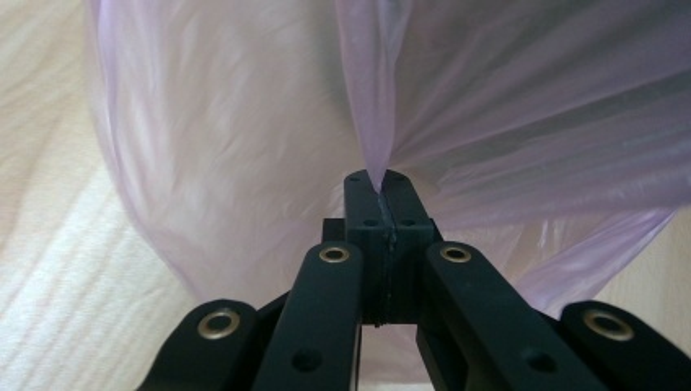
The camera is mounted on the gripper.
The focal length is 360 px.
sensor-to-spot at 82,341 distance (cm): 10.9
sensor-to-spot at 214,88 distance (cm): 15.5
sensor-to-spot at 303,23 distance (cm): 17.2
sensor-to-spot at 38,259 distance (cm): 11.4
